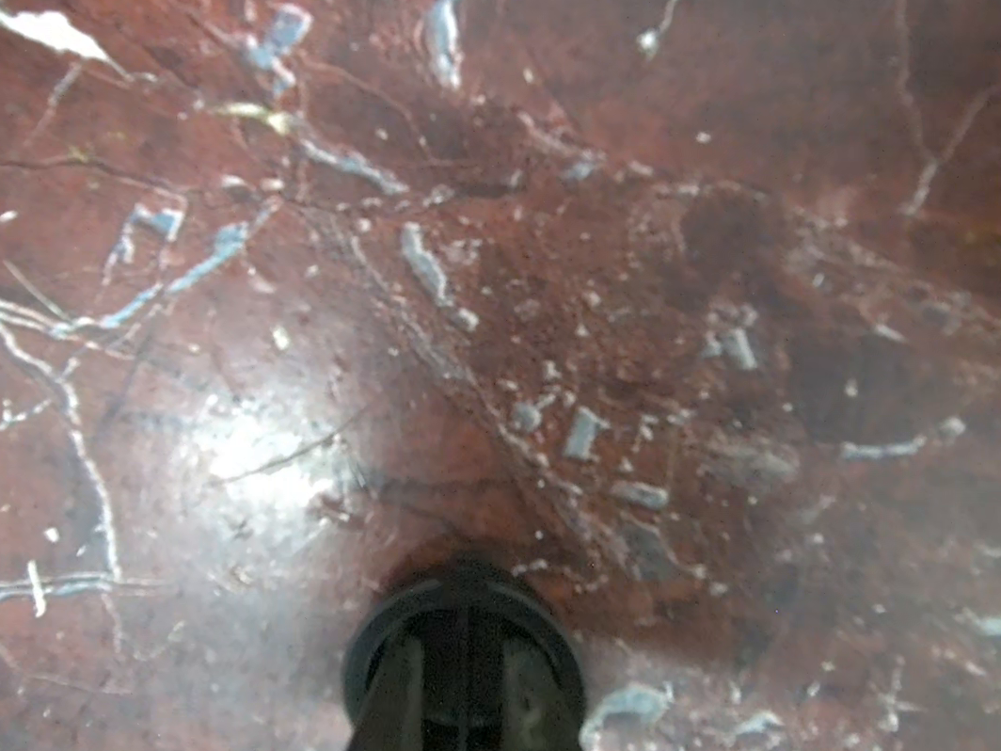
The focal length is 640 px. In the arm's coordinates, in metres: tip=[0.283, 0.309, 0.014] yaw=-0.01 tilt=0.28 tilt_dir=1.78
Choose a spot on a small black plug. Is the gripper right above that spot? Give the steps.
Small black plug: at (466, 615)
Where the gripper would land: (462, 669)
Gap right in the picture ≈ 0.001 m
Gap up in the picture ≈ 0.008 m
Picture right, in the arm's axes = (cos(yaw), sin(yaw)) = (cos(-0.01), sin(-0.01)) = (1.000, -0.010)
Picture up, in the arm's axes = (-sin(yaw), cos(yaw)) = (0.010, 1.000)
Move = gap right × picture right + gap up × picture up = 0.001 × (1.000, -0.010) + 0.008 × (0.010, 1.000) = (0.001, 0.008) m
Goal = tip + move = (0.283, 0.309) + (0.001, 0.008) = (0.284, 0.317) m
Distance to move = √(0.001² + 0.008²) = 0.008 m
Lined up (within 0.02 m)? 0.008 < 0.02, so yes
